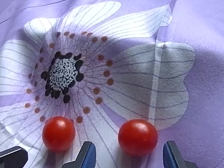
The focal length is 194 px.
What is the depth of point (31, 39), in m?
0.200
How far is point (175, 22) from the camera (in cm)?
18.0
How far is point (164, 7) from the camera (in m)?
0.204
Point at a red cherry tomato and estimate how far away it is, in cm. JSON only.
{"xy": [137, 137], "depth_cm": 13.0}
